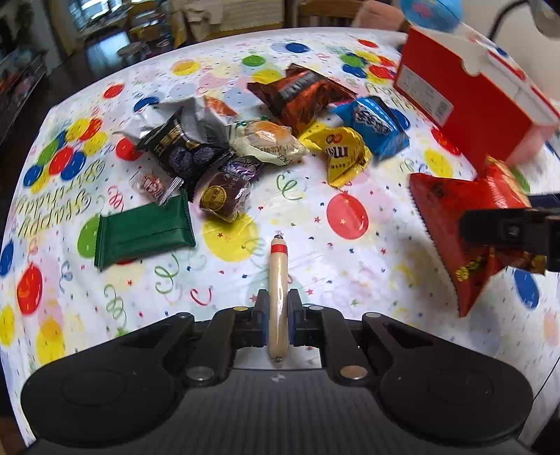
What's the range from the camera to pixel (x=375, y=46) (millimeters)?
421
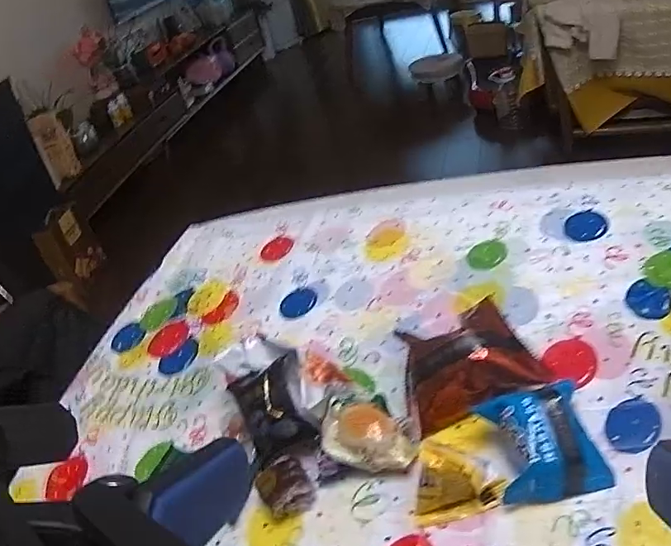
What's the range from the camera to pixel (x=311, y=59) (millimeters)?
4213
